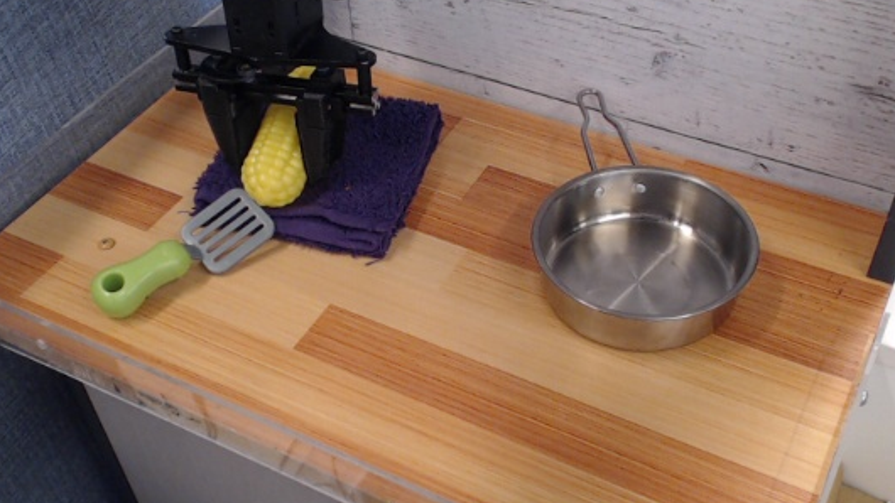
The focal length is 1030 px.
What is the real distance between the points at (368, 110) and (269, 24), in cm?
5.9
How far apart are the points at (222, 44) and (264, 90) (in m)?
0.028
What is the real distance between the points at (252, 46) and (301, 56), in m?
0.022
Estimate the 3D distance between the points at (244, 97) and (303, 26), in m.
0.046
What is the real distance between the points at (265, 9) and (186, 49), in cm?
6.0
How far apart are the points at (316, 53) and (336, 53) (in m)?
0.009
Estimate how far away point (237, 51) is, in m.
0.465
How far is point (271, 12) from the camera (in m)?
0.447
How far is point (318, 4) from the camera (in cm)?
48.5
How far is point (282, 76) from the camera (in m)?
0.485
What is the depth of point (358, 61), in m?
0.459
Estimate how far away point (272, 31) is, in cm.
45.3
